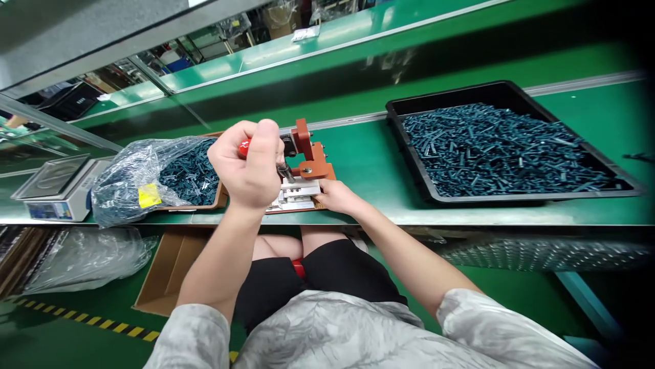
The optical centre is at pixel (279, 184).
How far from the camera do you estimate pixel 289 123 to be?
102.4 cm

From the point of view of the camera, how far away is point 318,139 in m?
0.528

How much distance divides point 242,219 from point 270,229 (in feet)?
4.769

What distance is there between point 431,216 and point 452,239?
440mm

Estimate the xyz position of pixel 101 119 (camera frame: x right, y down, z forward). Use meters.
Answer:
(-1.833, -0.884, 1.645)

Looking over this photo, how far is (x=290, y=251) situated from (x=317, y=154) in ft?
1.655

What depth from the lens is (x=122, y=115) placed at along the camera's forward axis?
1.412 meters

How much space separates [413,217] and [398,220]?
3.0 cm

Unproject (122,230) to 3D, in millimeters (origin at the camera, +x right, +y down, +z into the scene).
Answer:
(-1339, 522, 1365)

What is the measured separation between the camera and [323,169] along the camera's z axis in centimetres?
29.3

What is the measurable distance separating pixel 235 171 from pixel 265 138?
0.045 meters

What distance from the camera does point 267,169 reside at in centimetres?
12.2

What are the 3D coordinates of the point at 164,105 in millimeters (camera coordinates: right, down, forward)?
(-779, -714, 1084)

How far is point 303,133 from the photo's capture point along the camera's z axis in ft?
0.783

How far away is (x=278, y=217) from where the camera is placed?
1.367ft

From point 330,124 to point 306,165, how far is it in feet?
1.101

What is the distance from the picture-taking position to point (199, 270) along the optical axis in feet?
0.720

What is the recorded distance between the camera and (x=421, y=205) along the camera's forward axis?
1.144 ft
